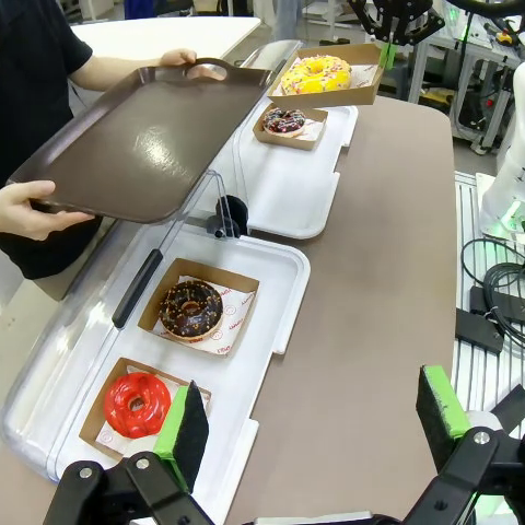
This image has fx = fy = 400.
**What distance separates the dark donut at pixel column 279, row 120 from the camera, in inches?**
32.3 in

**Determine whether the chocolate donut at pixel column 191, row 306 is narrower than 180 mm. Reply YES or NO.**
YES

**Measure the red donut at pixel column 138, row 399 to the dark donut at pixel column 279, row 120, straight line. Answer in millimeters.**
626 mm

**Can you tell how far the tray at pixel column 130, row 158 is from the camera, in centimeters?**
49.8 cm

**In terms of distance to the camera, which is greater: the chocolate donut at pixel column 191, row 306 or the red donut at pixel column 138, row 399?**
the chocolate donut

